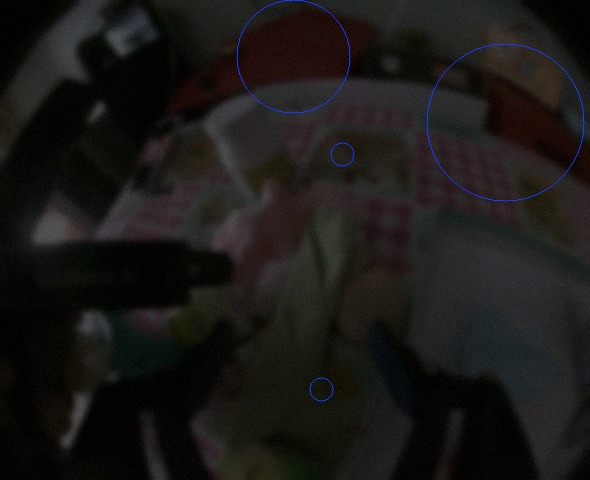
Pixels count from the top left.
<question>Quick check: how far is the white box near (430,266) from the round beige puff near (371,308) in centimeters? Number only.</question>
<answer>6.0</answer>
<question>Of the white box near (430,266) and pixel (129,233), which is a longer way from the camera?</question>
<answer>pixel (129,233)</answer>
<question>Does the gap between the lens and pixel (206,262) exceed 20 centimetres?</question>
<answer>No.</answer>
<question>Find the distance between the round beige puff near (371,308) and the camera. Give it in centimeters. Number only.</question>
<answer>13.4</answer>
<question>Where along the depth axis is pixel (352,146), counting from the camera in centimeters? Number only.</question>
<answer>23.0</answer>
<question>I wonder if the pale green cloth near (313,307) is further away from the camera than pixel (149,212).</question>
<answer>No.</answer>
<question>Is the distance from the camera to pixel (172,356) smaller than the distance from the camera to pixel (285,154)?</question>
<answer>Yes.</answer>
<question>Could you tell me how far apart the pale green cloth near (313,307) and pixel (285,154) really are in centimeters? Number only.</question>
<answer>13.2</answer>
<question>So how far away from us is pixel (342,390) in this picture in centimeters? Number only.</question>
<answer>13.0</answer>
